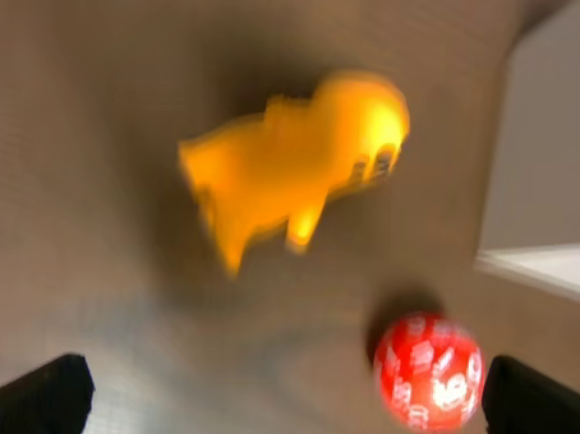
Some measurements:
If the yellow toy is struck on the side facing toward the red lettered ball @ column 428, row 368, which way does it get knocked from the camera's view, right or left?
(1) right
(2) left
(2) left
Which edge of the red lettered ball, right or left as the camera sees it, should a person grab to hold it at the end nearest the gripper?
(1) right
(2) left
(2) left
